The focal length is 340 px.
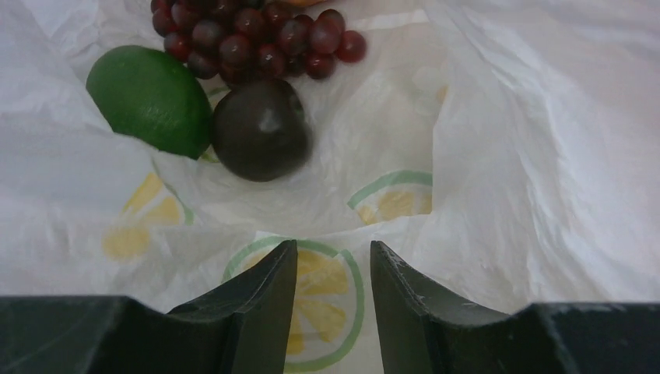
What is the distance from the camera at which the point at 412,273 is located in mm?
102

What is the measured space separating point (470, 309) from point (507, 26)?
19.6cm

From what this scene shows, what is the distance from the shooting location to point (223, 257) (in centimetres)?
18.3

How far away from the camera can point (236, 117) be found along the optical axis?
0.625ft

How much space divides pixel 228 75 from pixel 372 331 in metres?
0.177

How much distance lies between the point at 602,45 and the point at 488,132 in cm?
8.3

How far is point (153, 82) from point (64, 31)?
0.480ft

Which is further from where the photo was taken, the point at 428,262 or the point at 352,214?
the point at 352,214

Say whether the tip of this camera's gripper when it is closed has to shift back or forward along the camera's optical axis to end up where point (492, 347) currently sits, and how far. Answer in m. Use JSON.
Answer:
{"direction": "back", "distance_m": 0.108}

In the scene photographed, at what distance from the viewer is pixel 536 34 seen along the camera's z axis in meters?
0.199

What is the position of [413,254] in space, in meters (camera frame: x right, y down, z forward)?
(0.039, 0.031, 0.169)

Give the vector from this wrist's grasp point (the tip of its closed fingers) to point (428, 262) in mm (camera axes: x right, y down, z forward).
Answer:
(48, 9, 20)

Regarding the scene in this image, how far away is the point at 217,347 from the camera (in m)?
0.050

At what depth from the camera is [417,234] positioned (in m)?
0.173

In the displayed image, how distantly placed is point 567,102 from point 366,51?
123 millimetres

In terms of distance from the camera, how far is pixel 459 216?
18.0 centimetres

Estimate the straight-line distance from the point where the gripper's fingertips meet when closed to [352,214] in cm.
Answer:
5.8

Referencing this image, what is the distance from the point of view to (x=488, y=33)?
0.202 meters

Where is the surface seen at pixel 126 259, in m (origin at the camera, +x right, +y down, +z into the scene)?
(-0.111, 0.036, 0.178)

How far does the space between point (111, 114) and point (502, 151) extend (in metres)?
0.221

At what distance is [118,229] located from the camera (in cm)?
18.3

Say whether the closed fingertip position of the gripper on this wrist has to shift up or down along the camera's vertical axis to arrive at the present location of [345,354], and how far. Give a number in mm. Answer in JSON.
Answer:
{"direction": "down", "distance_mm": 51}

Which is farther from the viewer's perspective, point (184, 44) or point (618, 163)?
point (184, 44)

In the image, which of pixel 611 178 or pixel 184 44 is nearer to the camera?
pixel 611 178

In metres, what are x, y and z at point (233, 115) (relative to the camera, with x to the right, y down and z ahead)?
(-0.059, -0.043, 0.191)
